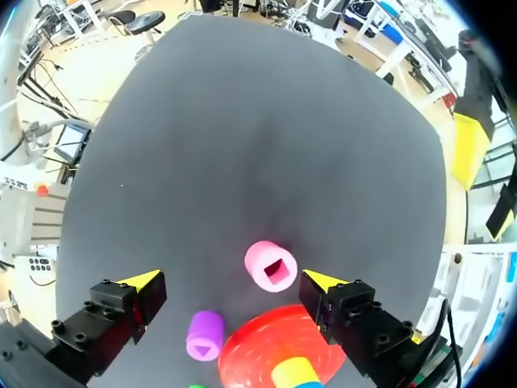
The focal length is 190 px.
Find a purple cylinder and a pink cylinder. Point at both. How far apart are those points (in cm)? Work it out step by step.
Purple cylinder: pixel (205, 335), depth: about 13.2 cm
Pink cylinder: pixel (272, 267), depth: about 14.6 cm
Offset across the image: about 8.2 cm
Depth offset = 14.6 - 13.2 = 1.4 cm
Total distance = sqrt(offset across the image^2 + depth offset^2) = sqrt(8.2^2 + 1.4^2) = 8.3 cm
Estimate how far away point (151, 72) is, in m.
0.201
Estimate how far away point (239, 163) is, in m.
0.194
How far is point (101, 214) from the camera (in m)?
0.184
